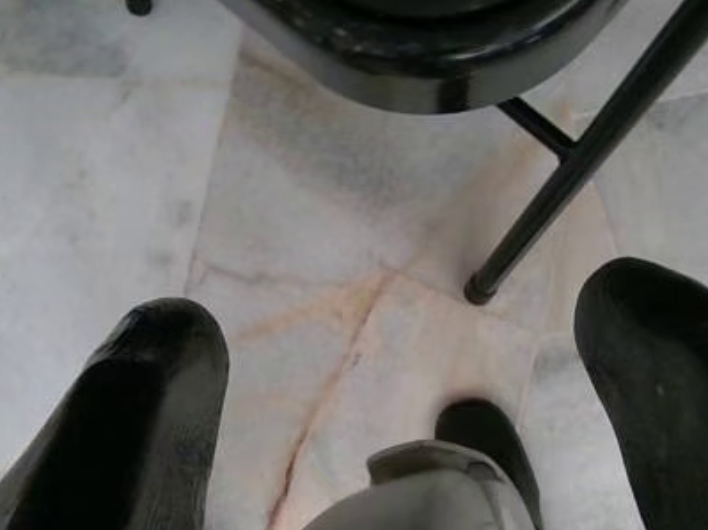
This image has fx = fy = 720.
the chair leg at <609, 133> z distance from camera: 37.6 cm
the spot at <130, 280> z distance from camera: 64.6 cm
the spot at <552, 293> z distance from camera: 57.7 cm
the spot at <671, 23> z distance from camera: 32.1 cm
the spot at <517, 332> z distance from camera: 57.9 cm
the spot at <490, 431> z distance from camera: 55.5 cm
